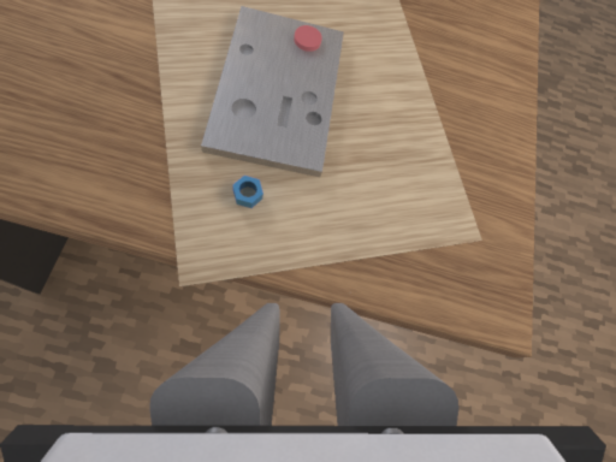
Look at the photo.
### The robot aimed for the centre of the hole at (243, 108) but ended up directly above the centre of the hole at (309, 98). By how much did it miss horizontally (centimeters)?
7

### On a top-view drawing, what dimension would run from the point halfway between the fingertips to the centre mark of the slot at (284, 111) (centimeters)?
24

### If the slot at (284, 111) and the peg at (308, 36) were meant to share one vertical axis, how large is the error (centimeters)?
10

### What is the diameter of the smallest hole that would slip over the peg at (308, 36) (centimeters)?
3

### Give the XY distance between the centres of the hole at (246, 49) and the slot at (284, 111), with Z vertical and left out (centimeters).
9

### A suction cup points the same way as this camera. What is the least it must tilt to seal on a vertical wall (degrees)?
68

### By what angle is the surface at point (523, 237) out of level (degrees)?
0

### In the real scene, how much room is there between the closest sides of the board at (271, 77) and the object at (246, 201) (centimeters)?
2

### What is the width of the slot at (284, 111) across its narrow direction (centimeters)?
1

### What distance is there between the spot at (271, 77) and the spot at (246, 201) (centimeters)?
15

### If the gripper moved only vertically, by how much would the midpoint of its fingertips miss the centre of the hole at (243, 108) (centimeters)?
24

